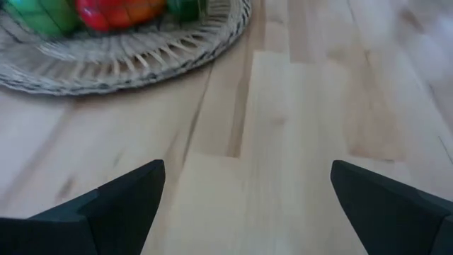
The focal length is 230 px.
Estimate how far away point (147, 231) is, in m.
0.090
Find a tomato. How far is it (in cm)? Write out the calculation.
Pixel: (106, 14)
Edges: (80, 15), (156, 15)
Apparent size = 156 - 80 = 76 px
Real size ≈ 8.9 cm
Distance = focal length × real size / apparent size = 230 × 8.9 / 76 = 26.9 cm
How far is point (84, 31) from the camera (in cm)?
30.4
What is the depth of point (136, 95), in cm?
23.4
